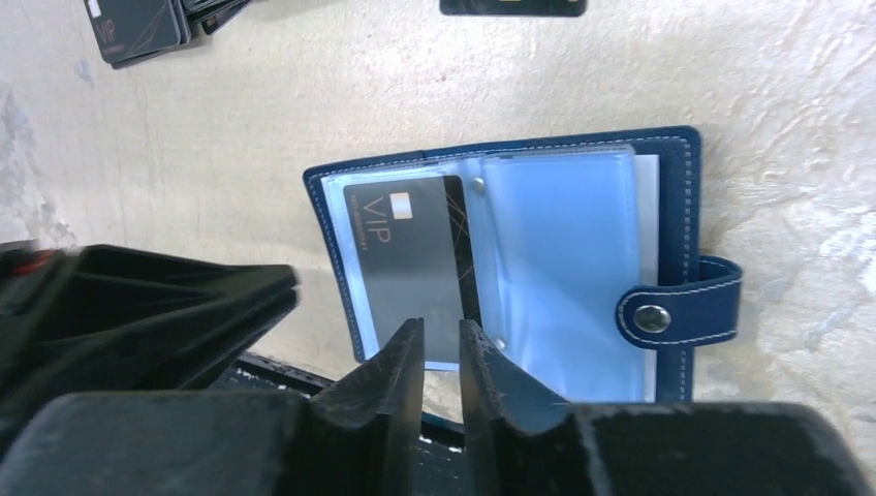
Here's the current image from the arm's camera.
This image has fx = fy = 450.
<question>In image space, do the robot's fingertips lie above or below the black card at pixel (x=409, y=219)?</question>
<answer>below</answer>
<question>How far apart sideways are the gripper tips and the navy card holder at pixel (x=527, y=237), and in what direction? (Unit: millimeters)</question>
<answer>31 mm right</answer>
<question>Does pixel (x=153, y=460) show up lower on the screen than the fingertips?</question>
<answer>yes</answer>
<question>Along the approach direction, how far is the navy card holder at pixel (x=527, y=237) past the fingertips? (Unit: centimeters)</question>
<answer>3 cm</answer>
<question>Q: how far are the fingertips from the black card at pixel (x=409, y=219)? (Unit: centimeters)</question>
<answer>6 cm</answer>
